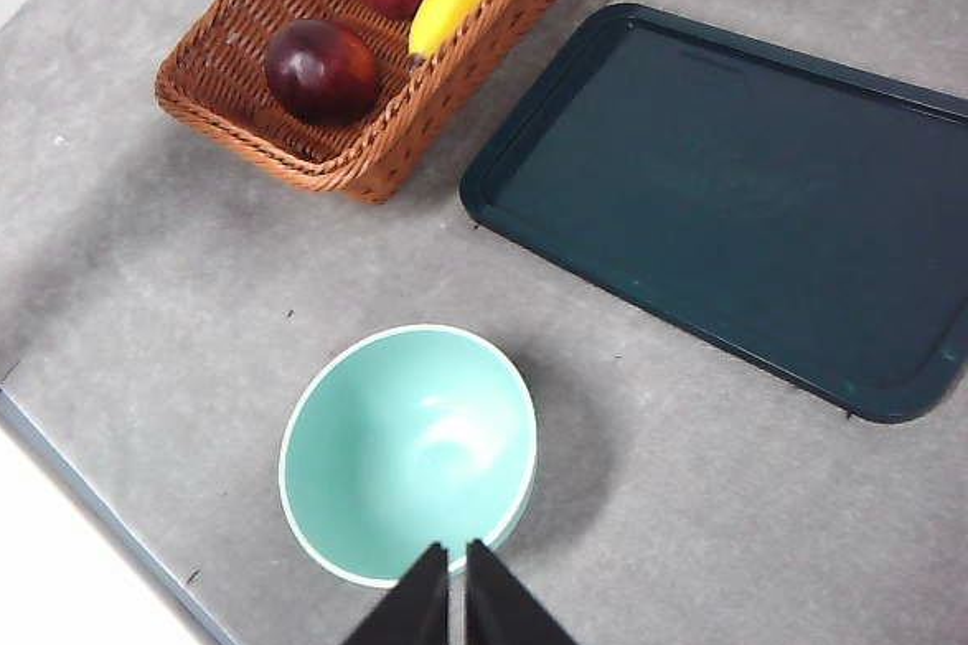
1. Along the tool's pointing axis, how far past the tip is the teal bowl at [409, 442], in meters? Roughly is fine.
0.24 m
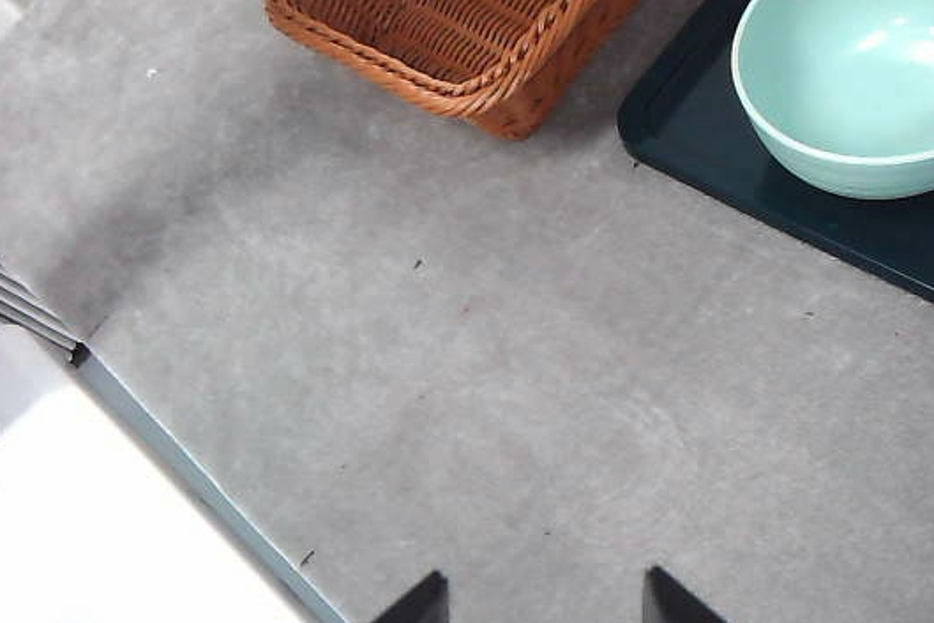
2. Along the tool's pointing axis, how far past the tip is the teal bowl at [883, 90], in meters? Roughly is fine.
0.28 m
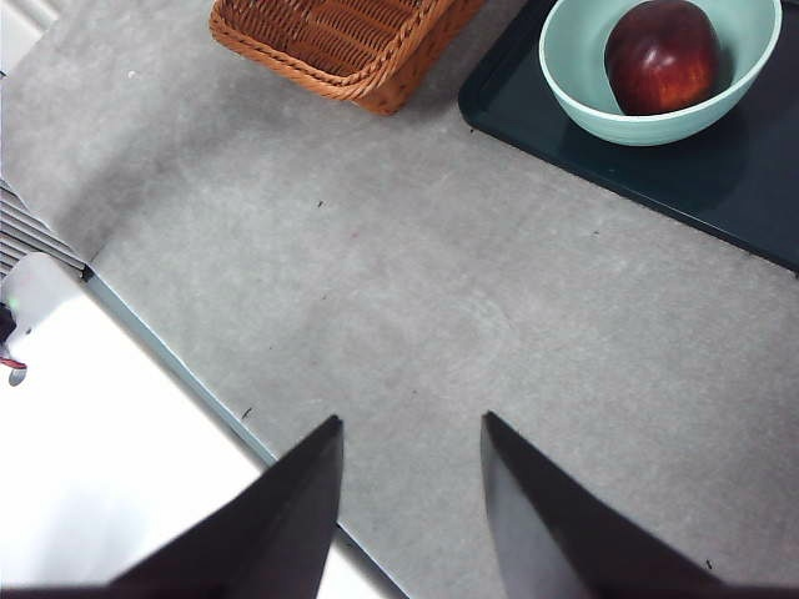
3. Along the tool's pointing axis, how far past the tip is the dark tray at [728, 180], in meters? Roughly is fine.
0.21 m
